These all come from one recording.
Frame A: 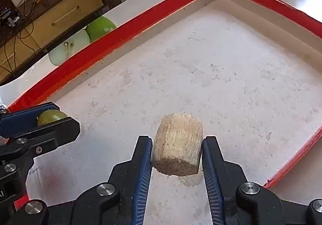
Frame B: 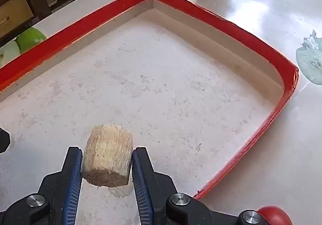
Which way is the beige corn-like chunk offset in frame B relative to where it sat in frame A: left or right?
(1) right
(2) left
(2) left
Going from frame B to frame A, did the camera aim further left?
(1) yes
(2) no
(1) yes
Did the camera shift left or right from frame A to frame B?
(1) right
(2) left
(1) right
